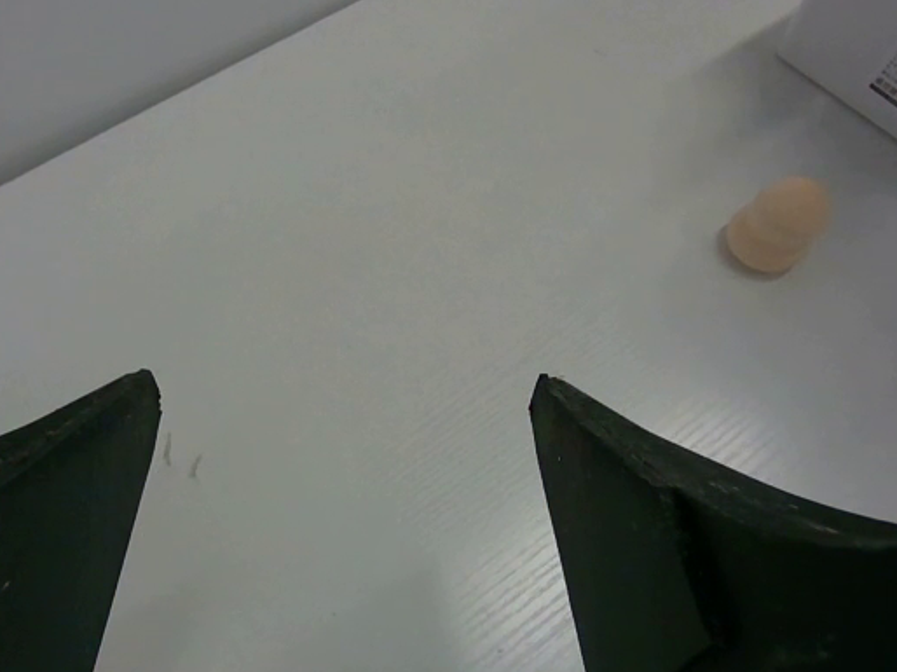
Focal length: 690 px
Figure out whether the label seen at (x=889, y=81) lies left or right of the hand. From what I can see, right.
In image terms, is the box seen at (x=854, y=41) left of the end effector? No
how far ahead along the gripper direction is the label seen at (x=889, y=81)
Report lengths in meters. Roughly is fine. Around 0.26 meters to go.
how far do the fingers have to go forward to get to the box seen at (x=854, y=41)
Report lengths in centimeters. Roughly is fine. Looks like 29 centimeters.
